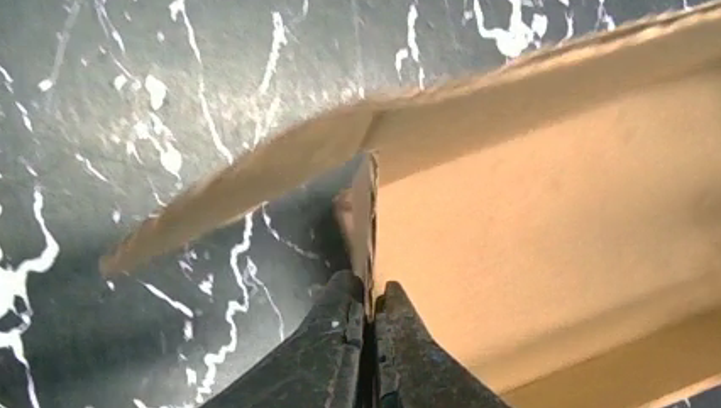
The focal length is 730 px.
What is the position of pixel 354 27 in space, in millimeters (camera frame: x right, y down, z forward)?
(-2, -61, 257)

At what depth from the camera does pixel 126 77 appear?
0.758ft

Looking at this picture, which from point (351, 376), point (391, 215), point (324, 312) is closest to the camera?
point (351, 376)

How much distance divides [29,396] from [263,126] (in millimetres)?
110

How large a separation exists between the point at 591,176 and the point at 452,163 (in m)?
0.052

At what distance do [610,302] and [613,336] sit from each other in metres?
0.013

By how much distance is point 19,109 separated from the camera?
22.1 centimetres

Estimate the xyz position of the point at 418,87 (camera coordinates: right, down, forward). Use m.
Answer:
(0.021, -0.042, 0.264)

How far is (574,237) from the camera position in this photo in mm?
265

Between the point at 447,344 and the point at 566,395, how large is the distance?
44 millimetres

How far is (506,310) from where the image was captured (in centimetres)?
26.3

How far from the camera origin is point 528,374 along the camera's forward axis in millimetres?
266

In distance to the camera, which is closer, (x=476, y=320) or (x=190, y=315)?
(x=190, y=315)

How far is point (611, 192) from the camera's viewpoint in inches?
10.43

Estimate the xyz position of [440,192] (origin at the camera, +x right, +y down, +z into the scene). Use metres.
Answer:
(0.029, -0.004, 0.258)

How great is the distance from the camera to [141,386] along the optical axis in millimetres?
232

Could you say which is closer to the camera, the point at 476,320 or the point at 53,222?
the point at 53,222

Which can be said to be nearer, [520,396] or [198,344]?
[198,344]

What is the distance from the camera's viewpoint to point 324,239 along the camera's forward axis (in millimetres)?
252

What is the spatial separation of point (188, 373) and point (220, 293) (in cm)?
2.7

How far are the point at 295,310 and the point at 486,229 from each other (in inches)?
2.88

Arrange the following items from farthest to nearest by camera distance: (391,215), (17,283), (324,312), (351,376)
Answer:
(391,215), (17,283), (324,312), (351,376)

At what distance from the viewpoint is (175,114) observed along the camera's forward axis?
236 mm
